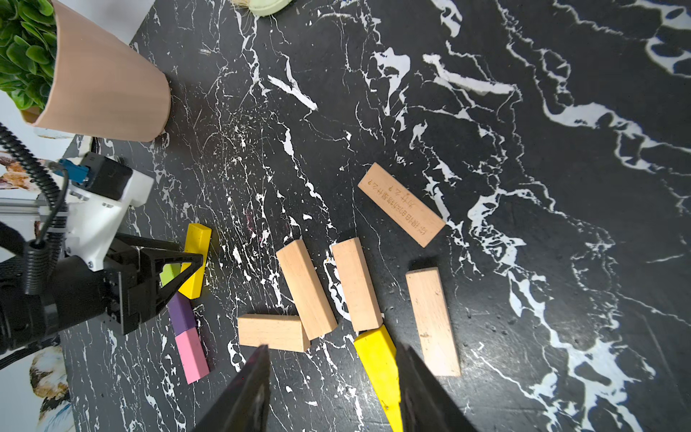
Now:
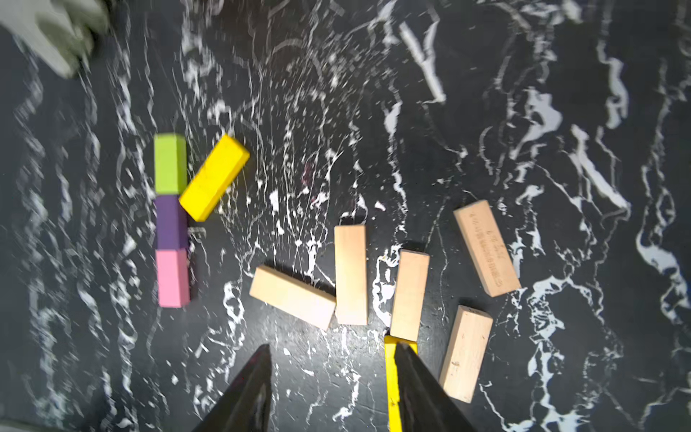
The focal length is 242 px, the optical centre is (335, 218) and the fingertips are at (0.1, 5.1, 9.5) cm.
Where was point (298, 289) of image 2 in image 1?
[271, 322]
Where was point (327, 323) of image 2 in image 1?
[302, 344]
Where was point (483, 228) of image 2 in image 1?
[384, 187]
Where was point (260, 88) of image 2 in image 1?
[203, 178]
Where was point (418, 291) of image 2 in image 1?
[359, 276]
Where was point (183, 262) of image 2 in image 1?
[195, 339]
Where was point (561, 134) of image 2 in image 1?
[416, 69]
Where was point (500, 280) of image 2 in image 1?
[422, 228]
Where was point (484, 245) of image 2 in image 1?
[392, 202]
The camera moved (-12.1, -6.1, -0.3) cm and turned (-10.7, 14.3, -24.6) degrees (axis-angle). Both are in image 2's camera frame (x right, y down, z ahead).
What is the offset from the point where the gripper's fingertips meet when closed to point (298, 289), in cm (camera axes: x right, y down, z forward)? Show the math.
Same point in image 1: (271, 322)
Lens distortion: small
Corrected for the turn = (271, 322) rotated by (10.7, -14.3, 24.6) degrees = (175, 231)
Disparity in x = 175 − 298 = -123 px
Pixels from centre = 175 − 335 = -160 px
Depth = (focal length × move right − pixels from centre × move ahead) ÷ disparity = (242 × (-12.1) − (-160) × (-0.3)) ÷ (-123) = (-2928.2 − 48) ÷ (-123) = -2976.2 ÷ (-123) = 24.2 cm
Right of the camera ≈ -3.7 cm
Down from the camera ≈ 6.6 cm
From the fingertips = (right, down, depth) − fingertips = (-3.7, 6.6, 24.2) − (0.1, 5.1, 9.5) = (-3.8, 1.5, 14.7) cm
Between the fingers? no
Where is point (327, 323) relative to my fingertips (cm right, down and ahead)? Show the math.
Same point in image 1: (302, 344)
Lens distortion: small
Corrected for the turn = (302, 344) rotated by (10.7, -14.3, 24.6) degrees = (201, 263)
Disparity in x = 201 − 327 = -126 px
Pixels from centre = 201 − 335 = -134 px
Depth = (focal length × move right − pixels from centre × move ahead) ÷ disparity = (242 × (-12.1) − (-134) × (-0.3)) ÷ (-126) = (-2928.2 − 40.2) ÷ (-126) = -2968.4 ÷ (-126) = 23.6 cm
Right of the camera ≈ -0.8 cm
Down from the camera ≈ 9.6 cm
From the fingertips = (right, down, depth) − fingertips = (-0.8, 9.6, 23.6) − (0.1, 5.1, 9.5) = (-0.9, 4.5, 14.1) cm
Between the fingers? no
